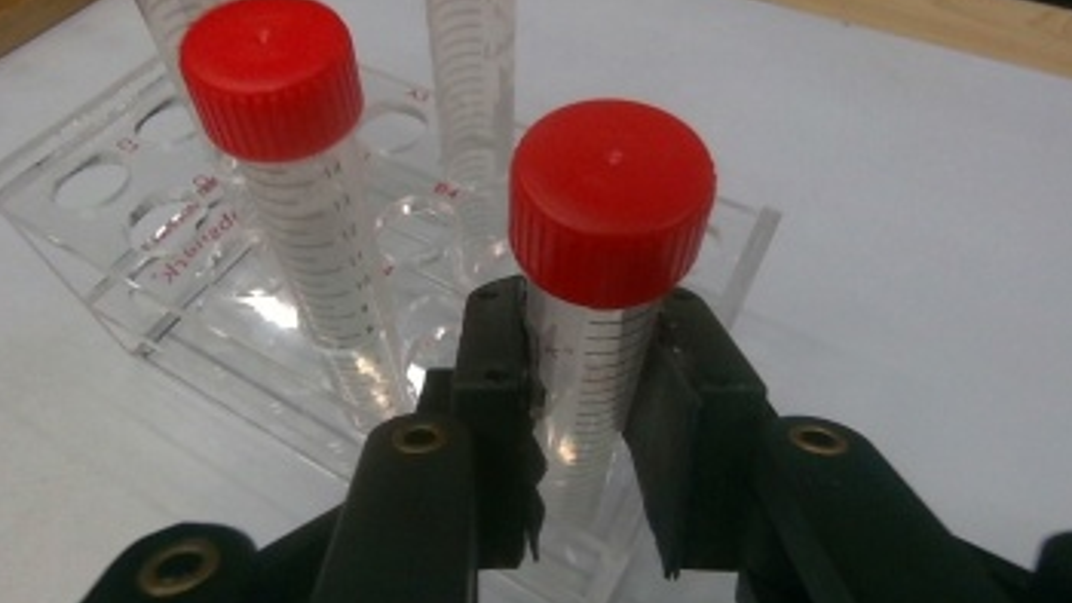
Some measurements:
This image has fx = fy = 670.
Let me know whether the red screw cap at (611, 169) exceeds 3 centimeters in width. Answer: No
